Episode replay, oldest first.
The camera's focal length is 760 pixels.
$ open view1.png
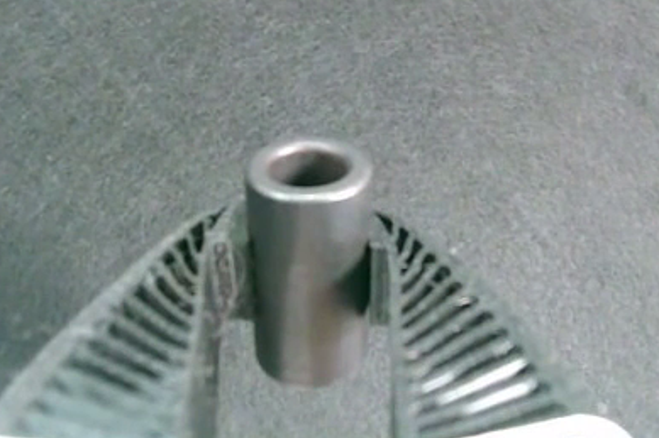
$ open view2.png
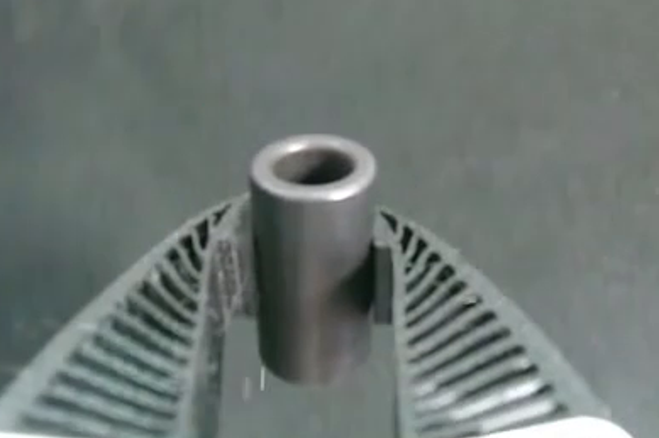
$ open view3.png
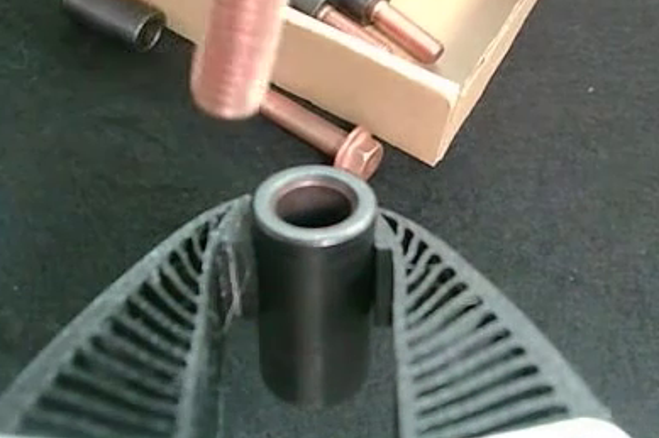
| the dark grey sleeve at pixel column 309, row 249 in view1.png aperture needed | 1.8 centimetres |
